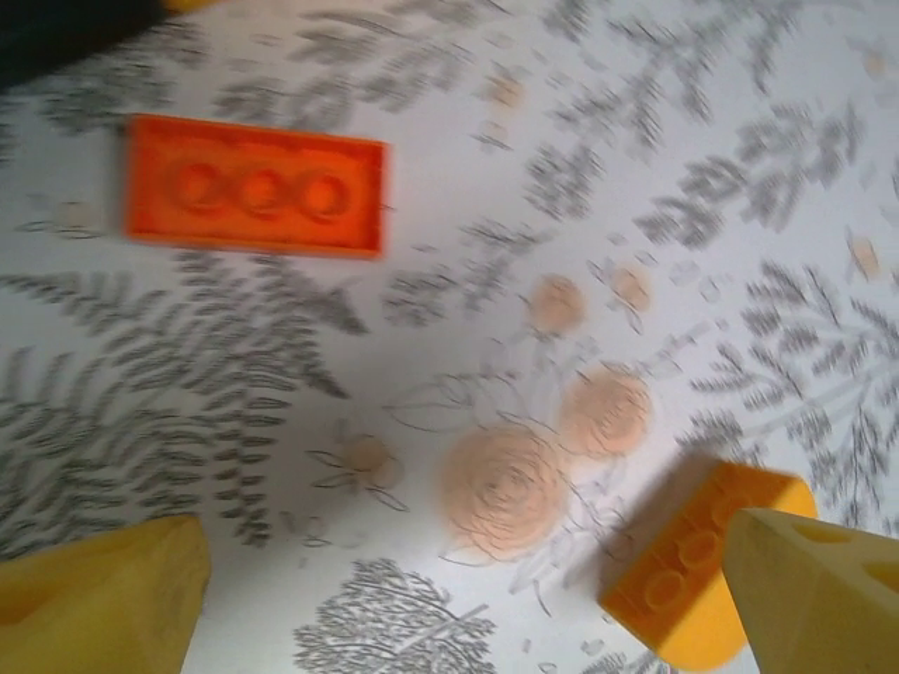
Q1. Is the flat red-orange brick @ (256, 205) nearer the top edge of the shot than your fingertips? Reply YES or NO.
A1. YES

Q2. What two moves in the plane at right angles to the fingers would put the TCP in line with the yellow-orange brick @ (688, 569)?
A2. 2.6 inches to the right and 2.2 inches down

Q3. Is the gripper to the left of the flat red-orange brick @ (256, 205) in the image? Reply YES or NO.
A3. NO

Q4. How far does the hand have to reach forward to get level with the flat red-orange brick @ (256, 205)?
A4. 2.9 inches

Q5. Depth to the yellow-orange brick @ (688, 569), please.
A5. 6.1 inches

